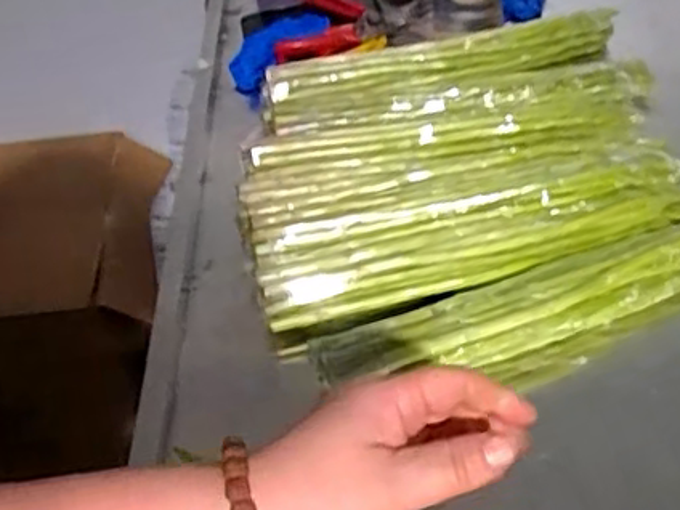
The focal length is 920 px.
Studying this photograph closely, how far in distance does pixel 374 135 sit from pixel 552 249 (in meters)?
0.212

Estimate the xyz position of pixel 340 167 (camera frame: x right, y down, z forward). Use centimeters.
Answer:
(0.1, -7.9, 82.7)

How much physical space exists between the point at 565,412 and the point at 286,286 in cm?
50.5

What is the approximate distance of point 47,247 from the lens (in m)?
1.296

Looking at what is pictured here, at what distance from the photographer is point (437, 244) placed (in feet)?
2.421

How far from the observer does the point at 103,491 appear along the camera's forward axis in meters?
0.367

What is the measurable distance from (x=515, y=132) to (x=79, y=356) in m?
0.564

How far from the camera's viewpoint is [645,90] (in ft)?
3.001

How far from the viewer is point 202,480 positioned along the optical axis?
14.50 inches

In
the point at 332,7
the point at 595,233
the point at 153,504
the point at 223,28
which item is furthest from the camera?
the point at 223,28

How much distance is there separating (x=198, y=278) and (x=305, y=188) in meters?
0.121

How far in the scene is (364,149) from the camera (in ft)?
2.760

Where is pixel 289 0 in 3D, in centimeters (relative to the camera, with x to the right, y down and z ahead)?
(-6.0, -30.4, 109.9)

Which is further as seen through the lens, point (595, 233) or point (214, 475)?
point (595, 233)

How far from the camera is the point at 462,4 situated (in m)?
1.021

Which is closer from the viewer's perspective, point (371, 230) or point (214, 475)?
point (214, 475)

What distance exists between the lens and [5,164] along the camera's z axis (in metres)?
1.331

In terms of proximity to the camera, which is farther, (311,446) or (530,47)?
(530,47)

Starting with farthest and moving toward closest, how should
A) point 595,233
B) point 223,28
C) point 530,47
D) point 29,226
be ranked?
point 29,226 → point 223,28 → point 530,47 → point 595,233

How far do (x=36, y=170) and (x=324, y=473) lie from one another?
3.473 ft

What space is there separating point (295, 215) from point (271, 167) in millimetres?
73

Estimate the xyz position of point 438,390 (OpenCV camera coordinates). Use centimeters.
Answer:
(4.3, 5.9, 40.0)

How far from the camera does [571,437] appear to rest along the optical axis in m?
1.090
